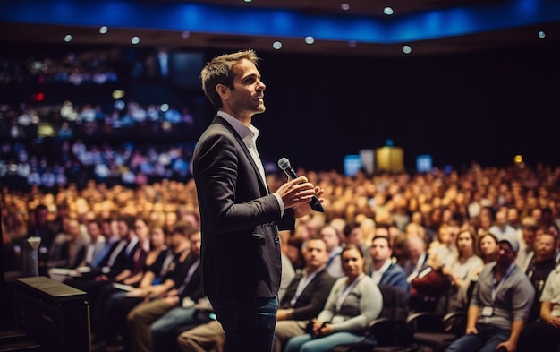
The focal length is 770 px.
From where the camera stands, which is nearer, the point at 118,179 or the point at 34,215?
the point at 34,215

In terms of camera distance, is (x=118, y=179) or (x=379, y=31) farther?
(x=118, y=179)

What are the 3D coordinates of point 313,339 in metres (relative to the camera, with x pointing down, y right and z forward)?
(1.11, 0.23, 5.24)

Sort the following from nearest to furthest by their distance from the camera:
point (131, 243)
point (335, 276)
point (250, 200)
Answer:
point (250, 200) < point (335, 276) < point (131, 243)

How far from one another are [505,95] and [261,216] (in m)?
17.0

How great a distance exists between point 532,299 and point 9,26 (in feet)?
26.4

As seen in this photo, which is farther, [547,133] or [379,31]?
[547,133]

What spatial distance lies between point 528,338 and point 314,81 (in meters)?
14.2

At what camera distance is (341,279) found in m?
5.48

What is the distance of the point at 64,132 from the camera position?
647 inches

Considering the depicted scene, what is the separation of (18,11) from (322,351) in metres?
6.84

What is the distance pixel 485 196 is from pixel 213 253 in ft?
30.5

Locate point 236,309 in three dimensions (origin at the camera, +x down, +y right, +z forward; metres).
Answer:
(0.38, -0.13, 2.22)

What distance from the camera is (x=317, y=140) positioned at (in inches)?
744

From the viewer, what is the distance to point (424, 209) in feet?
30.8

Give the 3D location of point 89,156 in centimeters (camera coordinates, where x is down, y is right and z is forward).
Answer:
(-43, -412, 1666)

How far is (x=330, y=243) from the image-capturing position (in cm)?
642

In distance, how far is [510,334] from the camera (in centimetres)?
479

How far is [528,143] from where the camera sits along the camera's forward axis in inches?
703

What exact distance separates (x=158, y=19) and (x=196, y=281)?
224 inches

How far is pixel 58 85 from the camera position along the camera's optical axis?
16141mm

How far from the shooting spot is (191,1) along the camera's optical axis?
10.9 m

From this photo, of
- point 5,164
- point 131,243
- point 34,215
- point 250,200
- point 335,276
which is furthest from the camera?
point 5,164
